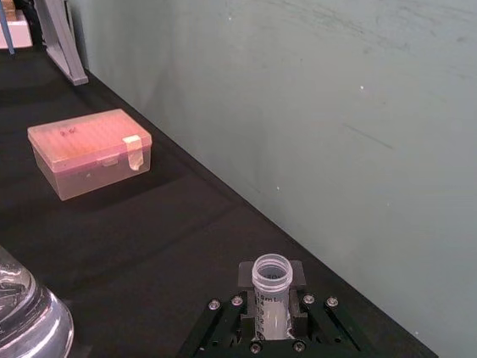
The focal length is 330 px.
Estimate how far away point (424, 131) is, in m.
0.590
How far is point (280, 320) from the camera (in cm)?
14.4
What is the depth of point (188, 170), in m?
0.466
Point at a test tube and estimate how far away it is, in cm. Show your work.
Position in the image: (272, 269)
Endpoints: (255, 296), (288, 296)
Apparent size = 288 − 255 = 33 px
Real size ≈ 1.4 cm
Distance = focal length × real size ÷ apparent size = 330 × 1.4 ÷ 33 = 14.0 cm
